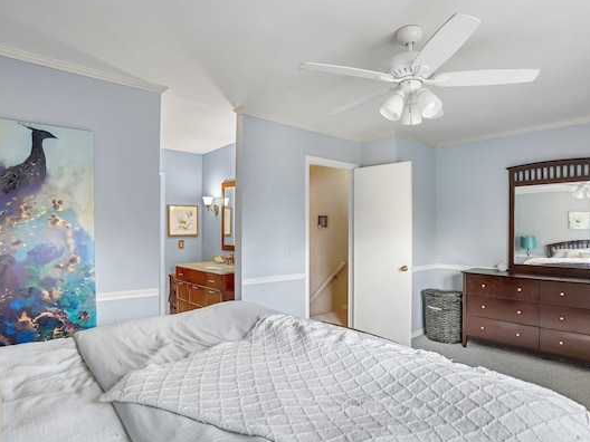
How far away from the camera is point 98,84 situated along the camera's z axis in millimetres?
2630

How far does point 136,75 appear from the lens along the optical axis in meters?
2.65

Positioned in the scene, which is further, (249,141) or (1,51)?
(249,141)

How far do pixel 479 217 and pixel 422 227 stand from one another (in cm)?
66

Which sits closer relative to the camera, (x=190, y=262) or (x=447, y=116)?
(x=447, y=116)

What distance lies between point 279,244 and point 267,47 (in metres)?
1.89

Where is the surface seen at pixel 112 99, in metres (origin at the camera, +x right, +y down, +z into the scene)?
(-1.31, -0.87, 2.69)

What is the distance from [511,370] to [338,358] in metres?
2.73

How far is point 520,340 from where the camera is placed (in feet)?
11.1

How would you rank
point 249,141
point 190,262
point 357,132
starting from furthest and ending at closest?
point 190,262, point 357,132, point 249,141

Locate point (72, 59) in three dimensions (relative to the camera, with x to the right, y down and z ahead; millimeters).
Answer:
(-1428, -1039, 2426)

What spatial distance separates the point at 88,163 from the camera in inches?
100

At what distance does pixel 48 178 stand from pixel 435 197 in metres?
3.99

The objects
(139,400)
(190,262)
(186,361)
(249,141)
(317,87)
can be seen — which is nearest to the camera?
(139,400)

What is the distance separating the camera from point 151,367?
1.30 metres

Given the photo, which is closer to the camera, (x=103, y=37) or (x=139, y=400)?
(x=139, y=400)

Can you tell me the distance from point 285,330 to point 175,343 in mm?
522

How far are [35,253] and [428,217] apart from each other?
3.88 m

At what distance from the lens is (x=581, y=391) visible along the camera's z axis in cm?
267

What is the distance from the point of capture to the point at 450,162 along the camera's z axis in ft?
14.4

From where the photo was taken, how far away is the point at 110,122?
2.67 meters

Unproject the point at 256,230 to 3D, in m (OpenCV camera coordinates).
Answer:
(-0.35, 0.09, 3.40)

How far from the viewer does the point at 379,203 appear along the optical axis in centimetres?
392
